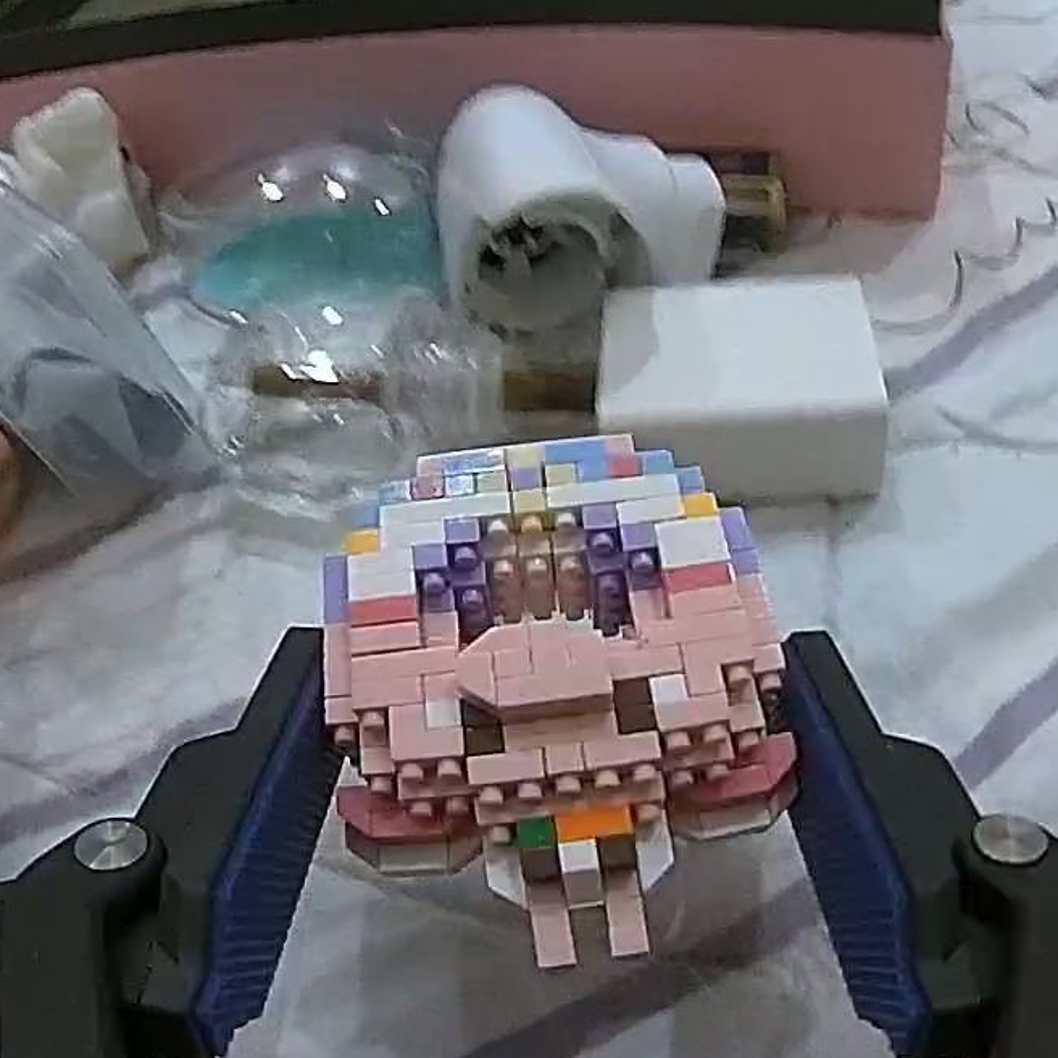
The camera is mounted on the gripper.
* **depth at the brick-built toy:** 10.2 centimeters.
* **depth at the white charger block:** 16.5 centimeters.
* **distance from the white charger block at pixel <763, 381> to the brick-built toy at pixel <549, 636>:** 7.8 centimeters.
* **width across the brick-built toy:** 4.8 centimeters.
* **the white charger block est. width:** 4.9 centimeters.
